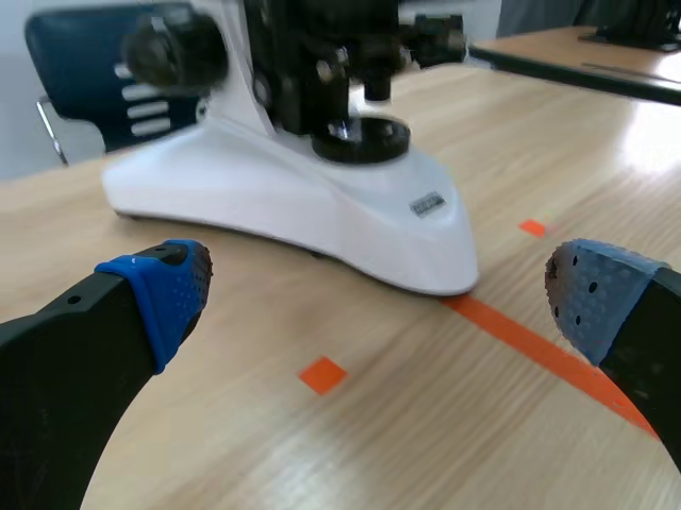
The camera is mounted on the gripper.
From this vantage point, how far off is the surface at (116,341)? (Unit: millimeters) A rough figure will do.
81

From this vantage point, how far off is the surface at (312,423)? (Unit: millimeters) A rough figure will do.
198

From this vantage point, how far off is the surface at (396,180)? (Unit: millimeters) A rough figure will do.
254

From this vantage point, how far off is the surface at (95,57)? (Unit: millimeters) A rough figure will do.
953

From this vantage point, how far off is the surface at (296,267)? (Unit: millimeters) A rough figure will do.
294

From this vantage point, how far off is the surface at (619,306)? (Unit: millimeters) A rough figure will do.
84

